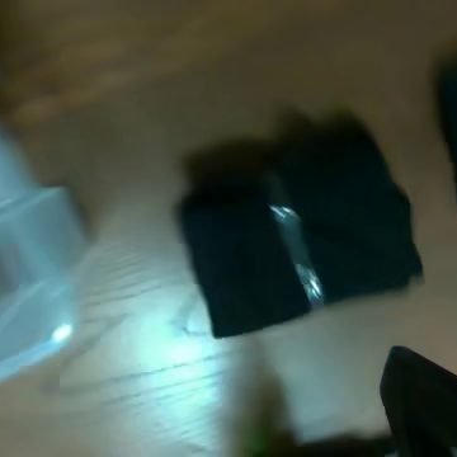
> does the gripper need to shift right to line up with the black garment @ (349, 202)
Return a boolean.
True
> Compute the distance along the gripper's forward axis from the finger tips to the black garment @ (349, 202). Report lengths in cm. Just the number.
21.5
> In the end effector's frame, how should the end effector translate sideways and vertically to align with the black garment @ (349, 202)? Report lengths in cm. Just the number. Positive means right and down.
(12.7, 3.9)
